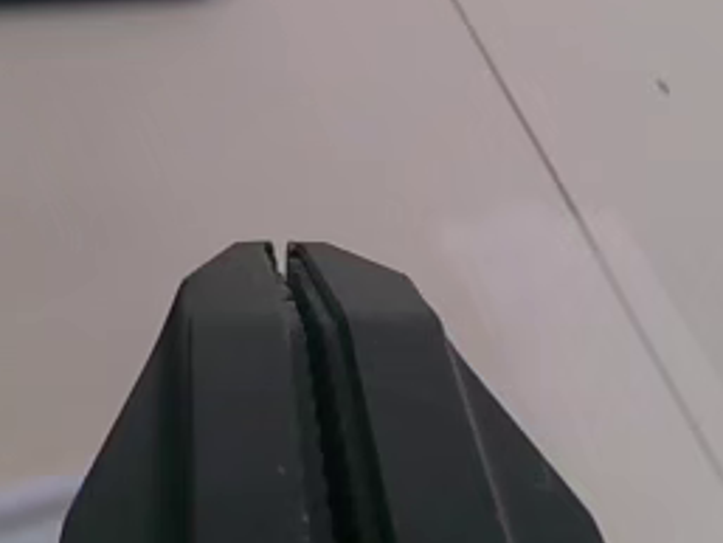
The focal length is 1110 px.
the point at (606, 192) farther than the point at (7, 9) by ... 68 mm.
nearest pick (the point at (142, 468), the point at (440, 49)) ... The point at (142, 468).
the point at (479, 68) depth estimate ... 280 mm.
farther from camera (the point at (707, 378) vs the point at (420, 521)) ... The point at (707, 378).
